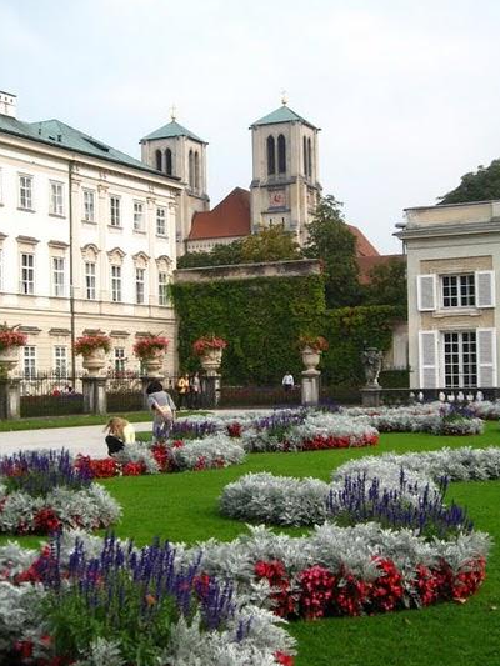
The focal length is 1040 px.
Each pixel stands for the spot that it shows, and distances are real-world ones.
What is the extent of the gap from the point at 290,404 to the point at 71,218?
1641cm

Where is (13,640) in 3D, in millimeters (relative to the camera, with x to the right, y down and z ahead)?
(-1197, 1554, 5271)

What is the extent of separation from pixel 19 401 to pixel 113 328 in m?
20.6

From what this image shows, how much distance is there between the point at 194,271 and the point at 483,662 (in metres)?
46.8

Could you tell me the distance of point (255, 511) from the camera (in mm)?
10284

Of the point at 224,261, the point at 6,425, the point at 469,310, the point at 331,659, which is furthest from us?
the point at 224,261

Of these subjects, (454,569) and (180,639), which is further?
(454,569)

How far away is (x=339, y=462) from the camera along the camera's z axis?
1588 cm

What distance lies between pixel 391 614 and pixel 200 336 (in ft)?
146

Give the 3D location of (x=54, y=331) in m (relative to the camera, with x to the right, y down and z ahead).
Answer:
(-8.91, -0.06, 47.55)

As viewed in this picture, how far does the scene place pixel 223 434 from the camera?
1817cm

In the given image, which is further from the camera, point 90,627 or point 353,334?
point 353,334

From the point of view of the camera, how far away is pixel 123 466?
15.1 meters

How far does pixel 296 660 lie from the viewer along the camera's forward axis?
19.3 ft

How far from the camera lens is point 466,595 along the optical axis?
23.7 feet

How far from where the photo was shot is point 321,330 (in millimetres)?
47598

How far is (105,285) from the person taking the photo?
169 feet

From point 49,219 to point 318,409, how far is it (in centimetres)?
2565

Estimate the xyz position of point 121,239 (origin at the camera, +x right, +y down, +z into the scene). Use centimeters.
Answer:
(-650, -475, 5294)

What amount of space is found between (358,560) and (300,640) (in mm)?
771

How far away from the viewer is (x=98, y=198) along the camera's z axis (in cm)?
5139

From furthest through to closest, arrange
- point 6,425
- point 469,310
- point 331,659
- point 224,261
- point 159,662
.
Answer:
point 224,261
point 469,310
point 6,425
point 331,659
point 159,662

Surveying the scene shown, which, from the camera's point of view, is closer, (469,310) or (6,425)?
(6,425)
